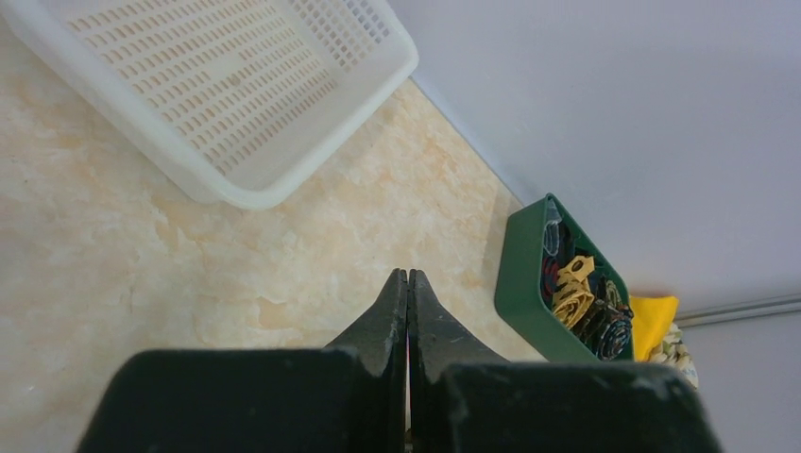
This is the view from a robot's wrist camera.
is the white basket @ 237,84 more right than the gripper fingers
No.
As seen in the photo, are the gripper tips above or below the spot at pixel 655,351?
In the photo, the gripper tips are above the spot at pixel 655,351.
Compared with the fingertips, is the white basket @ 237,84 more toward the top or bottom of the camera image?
The white basket @ 237,84 is closer to the top edge than the fingertips.
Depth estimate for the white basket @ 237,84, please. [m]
The depth is 0.424 m.
